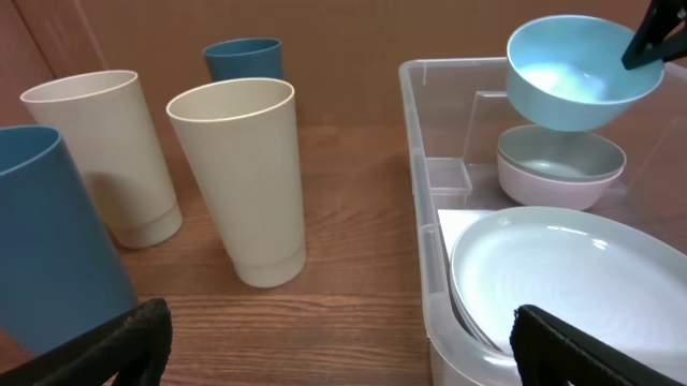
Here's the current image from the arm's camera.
(1) vertical distance from gripper axis to the beige cup at pixel (x=89, y=103) (tool frame)?
Solution: 16mm up
(2) Is it a move to the right to line the TCP up with the beige cup at pixel (x=89, y=103)?
A. No
B. Yes
Solution: A.
(3) Distance between end-effector fingertips and the blue cup at pixel (x=242, y=58)?
A. 342mm
B. 193mm
Solution: A.
(4) What is the vertical displacement of the small light-blue round bowl at pixel (x=573, y=89) from the gripper axis in the gripper's own frame?
Solution: 15mm up
(5) Do we move right or left to line up with the container at pixel (x=462, y=113)?
A. right
B. left
Solution: A.
(6) how much do we shift the wrist sideways to center the fingers on the small light-blue round bowl at pixel (x=573, y=89)
A. 226mm to the left
B. 226mm to the right
Solution: B.
